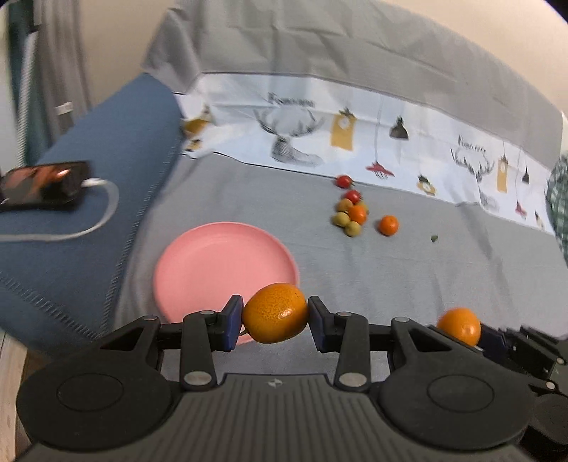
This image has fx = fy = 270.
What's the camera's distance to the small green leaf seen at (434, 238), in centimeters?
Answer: I'd estimate 49.2 cm.
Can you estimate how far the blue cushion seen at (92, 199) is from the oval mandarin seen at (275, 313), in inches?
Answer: I get 10.8 in.
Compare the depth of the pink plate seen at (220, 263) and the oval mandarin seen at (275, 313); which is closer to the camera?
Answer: The oval mandarin is in front.
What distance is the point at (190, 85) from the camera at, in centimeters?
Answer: 52.8 cm.
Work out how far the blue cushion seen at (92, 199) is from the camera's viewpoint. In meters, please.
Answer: Around 0.262 m.
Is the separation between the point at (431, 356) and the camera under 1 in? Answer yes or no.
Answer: no
